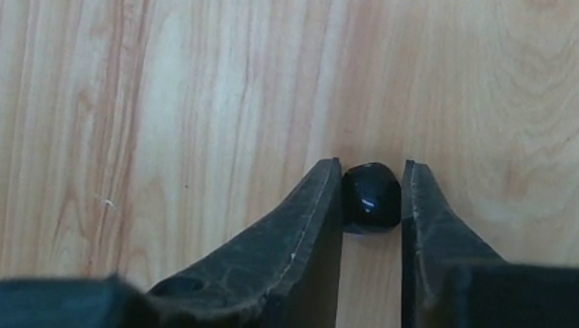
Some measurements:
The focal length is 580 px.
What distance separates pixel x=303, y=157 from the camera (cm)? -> Approximately 15.8 centimeters
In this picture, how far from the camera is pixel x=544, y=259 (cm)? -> Approximately 14.9 centimeters
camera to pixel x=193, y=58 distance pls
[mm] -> Approximately 158 millimeters
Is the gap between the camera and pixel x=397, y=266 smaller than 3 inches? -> No
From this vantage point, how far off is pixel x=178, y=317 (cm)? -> Approximately 4.6 centimeters
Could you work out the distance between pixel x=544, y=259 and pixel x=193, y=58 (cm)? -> Approximately 10.7 centimeters
